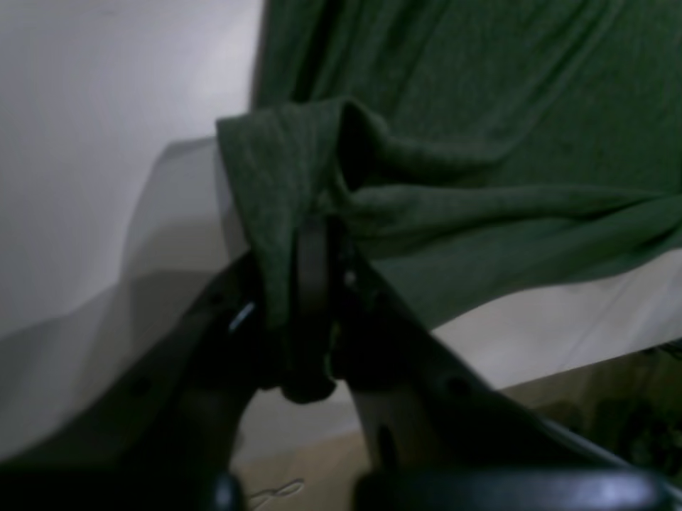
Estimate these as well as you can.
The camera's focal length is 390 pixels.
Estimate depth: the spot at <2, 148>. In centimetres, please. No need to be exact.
approx. 9 centimetres

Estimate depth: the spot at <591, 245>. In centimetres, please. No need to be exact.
approx. 23 centimetres

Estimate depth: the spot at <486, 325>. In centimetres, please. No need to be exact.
approx. 21 centimetres

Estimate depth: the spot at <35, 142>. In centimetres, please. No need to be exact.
approx. 9 centimetres

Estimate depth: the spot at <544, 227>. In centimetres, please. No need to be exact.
approx. 21 centimetres

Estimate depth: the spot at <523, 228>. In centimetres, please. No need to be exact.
approx. 21 centimetres

